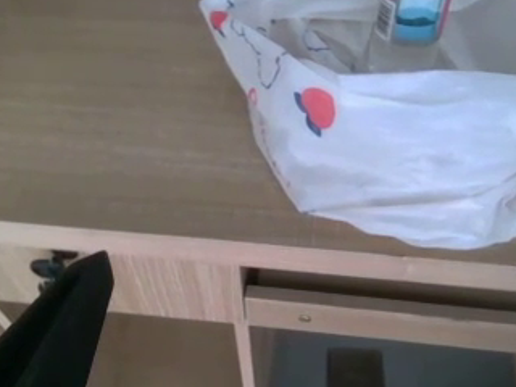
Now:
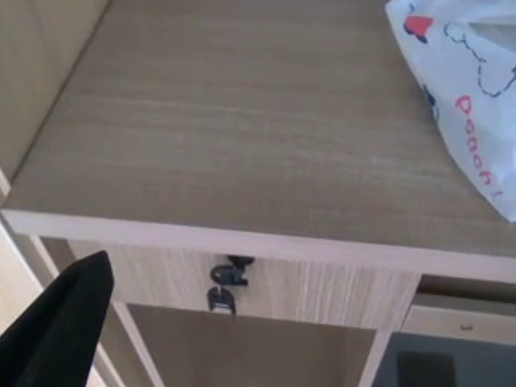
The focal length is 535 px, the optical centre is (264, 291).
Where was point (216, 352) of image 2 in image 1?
[139, 350]
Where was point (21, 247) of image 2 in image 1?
out of view
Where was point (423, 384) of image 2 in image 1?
[352, 381]
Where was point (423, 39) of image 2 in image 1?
[222, 34]
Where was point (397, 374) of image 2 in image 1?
[326, 372]
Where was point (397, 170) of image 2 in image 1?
[210, 163]
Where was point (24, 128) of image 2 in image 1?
out of view
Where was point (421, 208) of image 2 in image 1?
[224, 200]
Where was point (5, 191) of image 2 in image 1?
out of view
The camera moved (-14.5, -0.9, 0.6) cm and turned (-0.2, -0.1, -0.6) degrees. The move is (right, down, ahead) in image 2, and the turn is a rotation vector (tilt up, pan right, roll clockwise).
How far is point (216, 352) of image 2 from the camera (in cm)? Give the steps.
Match in image 1: (139, 350)
Lens distortion: small
Without the rotation = (139, 350) rotated by (0.2, 0.1, 0.6) degrees = (139, 347)
Disparity in x = 139 - 216 = -77 px
Pixels from centre = 139 - 264 = -125 px
Depth = (focal length * move right - pixels from centre * move ahead) / disparity = (535 * (-14.5) - (-125) * 0.6) / (-77) = (-7757.5 - (-75)) / (-77) = -7682.5 / (-77) = 99.8 cm
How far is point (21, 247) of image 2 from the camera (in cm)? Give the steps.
Match in image 1: out of view, so can't triangulate
Depth: about 45.2 cm
